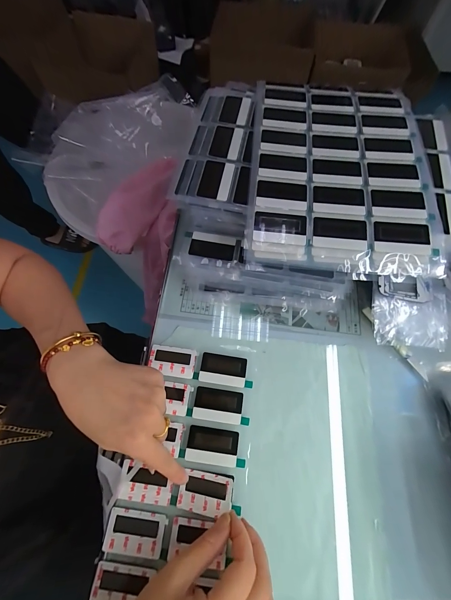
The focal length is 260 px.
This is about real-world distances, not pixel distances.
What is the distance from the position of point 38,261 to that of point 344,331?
1.353 feet

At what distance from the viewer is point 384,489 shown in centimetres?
27.4

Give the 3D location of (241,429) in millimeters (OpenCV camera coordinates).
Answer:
(18, 144, 284)

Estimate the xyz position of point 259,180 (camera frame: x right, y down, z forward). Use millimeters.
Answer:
(38, -134, 286)

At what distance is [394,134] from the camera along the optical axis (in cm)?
31.4

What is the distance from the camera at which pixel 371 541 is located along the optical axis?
0.26 metres

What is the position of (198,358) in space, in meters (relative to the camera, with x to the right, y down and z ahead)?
(-0.033, 0.070, 0.308)

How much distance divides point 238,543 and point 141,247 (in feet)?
1.79

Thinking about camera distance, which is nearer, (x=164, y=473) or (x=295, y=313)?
(x=164, y=473)

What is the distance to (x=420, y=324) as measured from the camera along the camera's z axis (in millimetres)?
288

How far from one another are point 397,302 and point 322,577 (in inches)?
11.21

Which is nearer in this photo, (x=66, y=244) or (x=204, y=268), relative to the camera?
(x=204, y=268)

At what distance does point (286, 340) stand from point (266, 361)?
0.04 metres

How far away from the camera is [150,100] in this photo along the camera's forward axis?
2.067ft

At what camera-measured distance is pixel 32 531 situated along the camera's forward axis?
0.36m

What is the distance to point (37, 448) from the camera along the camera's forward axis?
0.38 meters

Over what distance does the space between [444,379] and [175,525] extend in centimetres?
33.7

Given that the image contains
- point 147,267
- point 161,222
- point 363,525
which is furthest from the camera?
point 147,267

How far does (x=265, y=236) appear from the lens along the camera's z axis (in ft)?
0.87

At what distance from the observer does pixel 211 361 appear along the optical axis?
1.011 ft

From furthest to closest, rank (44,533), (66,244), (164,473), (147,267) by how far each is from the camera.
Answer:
(66,244)
(147,267)
(44,533)
(164,473)

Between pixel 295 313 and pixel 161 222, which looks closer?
pixel 295 313

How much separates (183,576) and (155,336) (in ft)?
0.70
